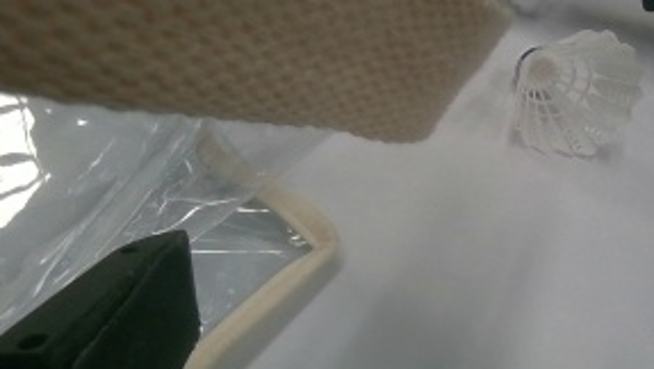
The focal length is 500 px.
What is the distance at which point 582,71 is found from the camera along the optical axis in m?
0.260

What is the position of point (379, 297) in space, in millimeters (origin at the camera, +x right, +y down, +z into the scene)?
(18, 39, 170)

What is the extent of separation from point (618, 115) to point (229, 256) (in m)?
0.206

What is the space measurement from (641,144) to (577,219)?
0.316 feet

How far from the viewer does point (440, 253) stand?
18.8 cm

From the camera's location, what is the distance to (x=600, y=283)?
18.7 cm

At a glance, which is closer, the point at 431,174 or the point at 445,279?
the point at 445,279

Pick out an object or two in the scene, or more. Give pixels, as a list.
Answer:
- clear plastic bag [30, 174]

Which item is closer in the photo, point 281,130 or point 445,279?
point 445,279

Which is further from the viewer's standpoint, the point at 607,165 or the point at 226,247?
the point at 607,165

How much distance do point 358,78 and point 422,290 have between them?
12.6cm

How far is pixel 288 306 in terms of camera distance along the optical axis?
0.530ft

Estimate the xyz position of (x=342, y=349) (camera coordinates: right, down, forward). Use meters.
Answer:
(0.005, 0.052, 0.153)

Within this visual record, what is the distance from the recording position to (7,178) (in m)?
0.186

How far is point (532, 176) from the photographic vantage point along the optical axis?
0.233 m

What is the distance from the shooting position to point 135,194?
0.609 feet

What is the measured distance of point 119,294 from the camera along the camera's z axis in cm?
7.0

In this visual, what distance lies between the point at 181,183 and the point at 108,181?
0.029 meters
